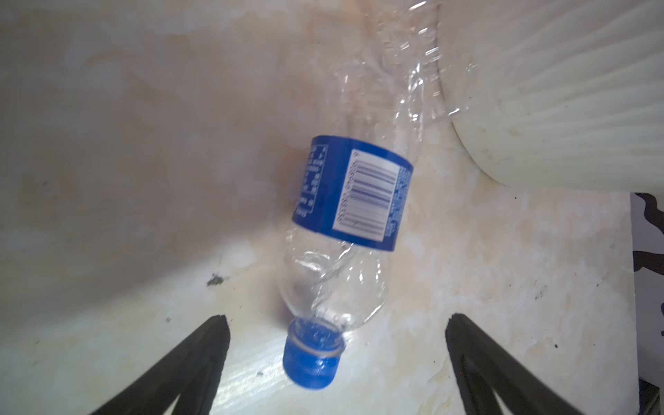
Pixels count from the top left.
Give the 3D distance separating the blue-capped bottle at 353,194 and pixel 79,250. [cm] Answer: Approximately 12.7 centimetres.
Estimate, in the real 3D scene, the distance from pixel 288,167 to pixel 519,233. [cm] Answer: Approximately 24.9 centimetres.
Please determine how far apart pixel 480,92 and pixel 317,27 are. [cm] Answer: Approximately 12.3 centimetres.
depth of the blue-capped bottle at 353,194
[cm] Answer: Approximately 10.1 centimetres.
